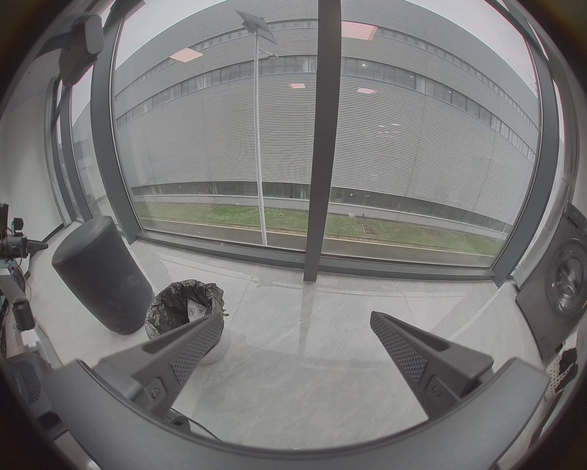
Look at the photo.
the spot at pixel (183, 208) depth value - 870mm
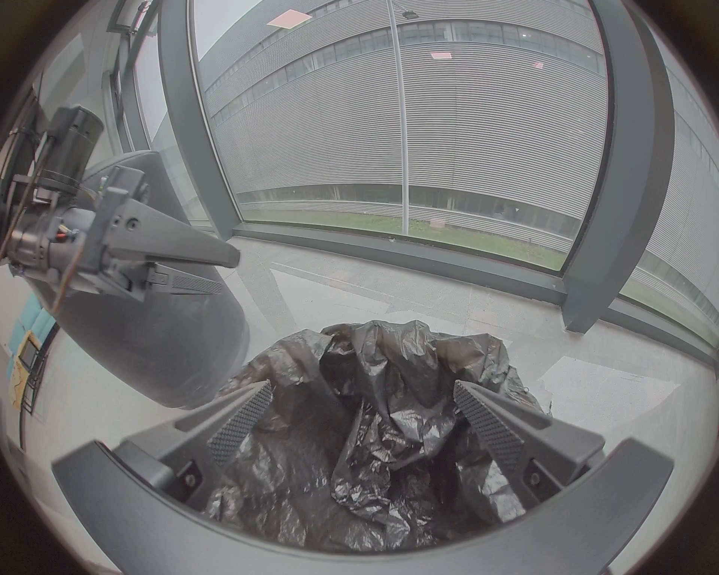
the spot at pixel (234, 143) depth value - 636mm
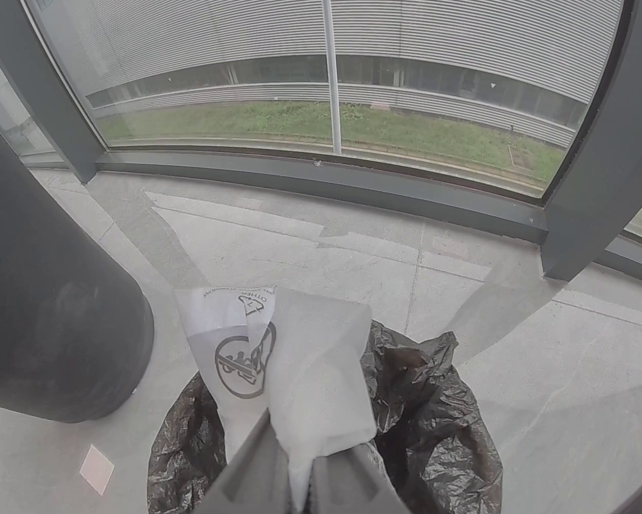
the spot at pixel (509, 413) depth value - 328mm
